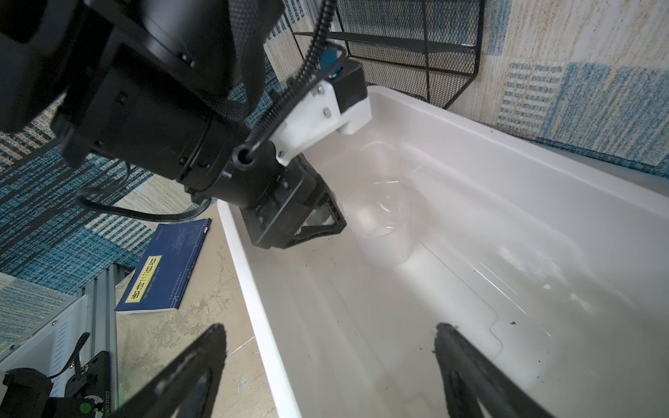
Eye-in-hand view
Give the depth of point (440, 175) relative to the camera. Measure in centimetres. Roughly 26.5 centimetres from the viewpoint.
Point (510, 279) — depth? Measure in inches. It's 10.1 inches away.
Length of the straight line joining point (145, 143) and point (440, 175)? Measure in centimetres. Looks like 26.2 centimetres.
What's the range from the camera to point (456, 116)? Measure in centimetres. Maybe 21.7 centimetres.
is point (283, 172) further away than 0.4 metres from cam no
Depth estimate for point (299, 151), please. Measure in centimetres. Roughly 18.1 centimetres.
